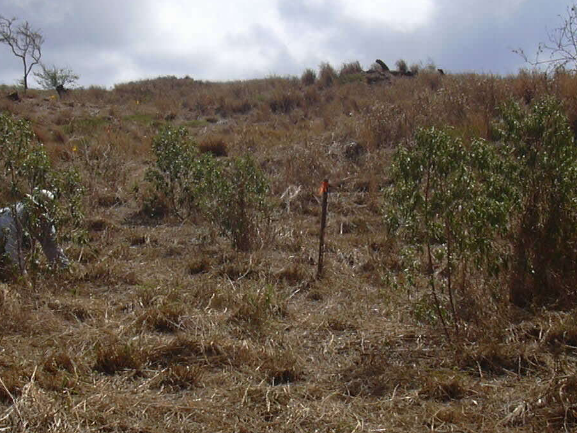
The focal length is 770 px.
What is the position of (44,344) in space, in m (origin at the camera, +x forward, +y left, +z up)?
(4.46, 1.45, -0.76)

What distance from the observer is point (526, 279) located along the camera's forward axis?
5.25 metres

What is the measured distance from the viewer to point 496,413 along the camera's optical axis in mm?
3658

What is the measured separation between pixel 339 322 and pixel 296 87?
15378mm

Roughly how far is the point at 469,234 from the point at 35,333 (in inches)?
111

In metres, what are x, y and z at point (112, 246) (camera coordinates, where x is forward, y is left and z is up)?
(7.45, 1.73, -0.30)

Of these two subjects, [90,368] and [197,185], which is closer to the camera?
[90,368]

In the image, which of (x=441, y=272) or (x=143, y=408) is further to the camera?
(x=441, y=272)

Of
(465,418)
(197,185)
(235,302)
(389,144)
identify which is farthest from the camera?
(389,144)

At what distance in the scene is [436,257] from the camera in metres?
5.57

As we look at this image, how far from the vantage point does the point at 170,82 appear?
24.3 metres

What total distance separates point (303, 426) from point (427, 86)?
12.6 metres

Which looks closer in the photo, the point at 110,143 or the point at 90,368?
the point at 90,368

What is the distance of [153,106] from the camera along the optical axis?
18.7 metres

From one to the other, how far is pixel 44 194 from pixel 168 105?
12961mm

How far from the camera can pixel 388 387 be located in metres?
4.02

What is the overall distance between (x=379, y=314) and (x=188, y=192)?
161 inches

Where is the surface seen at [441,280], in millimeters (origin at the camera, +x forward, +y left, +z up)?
(5890, -1167, -493)

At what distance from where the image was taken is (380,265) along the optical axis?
6809mm

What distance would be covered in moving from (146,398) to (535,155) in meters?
3.08

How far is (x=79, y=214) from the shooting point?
245 inches

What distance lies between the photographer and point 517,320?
482 centimetres

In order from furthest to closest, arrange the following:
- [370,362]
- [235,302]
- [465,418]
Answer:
[235,302]
[370,362]
[465,418]
